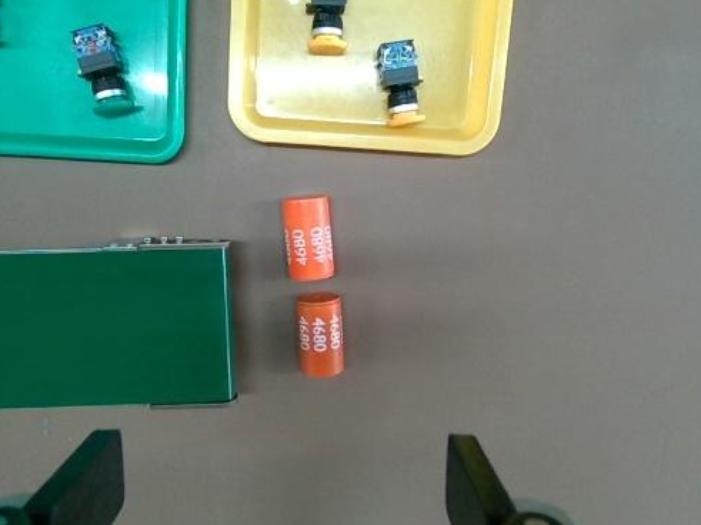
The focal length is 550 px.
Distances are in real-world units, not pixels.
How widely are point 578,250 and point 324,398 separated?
1.048 ft

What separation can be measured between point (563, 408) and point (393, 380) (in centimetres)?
19.9

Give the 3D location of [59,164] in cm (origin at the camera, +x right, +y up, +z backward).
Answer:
(-29.3, 9.8, -53.7)

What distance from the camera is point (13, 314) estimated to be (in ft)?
1.614

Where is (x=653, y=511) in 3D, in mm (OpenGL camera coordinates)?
(360, -296, -677)

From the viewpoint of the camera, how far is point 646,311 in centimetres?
62.6

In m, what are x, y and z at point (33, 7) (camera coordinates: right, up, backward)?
(-0.305, 0.245, -0.507)

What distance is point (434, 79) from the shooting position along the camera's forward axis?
0.555 metres

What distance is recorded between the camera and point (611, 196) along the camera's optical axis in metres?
0.597

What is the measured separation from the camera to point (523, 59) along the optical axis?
560mm

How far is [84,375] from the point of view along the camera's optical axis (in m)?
0.509

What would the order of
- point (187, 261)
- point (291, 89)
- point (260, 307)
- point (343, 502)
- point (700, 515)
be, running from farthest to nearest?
point (700, 515) → point (343, 502) → point (260, 307) → point (291, 89) → point (187, 261)

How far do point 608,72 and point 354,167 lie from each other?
0.279m

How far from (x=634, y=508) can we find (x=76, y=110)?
0.766 meters

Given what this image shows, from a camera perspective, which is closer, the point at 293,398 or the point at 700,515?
the point at 293,398

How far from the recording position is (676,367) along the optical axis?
643 millimetres

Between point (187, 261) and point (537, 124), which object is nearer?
point (187, 261)

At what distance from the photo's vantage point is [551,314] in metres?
0.617

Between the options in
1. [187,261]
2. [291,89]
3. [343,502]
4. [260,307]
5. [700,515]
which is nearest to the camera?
[187,261]

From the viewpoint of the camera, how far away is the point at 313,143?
0.540 m

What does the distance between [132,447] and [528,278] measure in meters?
0.471

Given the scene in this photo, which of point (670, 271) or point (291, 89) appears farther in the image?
point (670, 271)

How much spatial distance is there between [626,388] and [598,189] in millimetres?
232
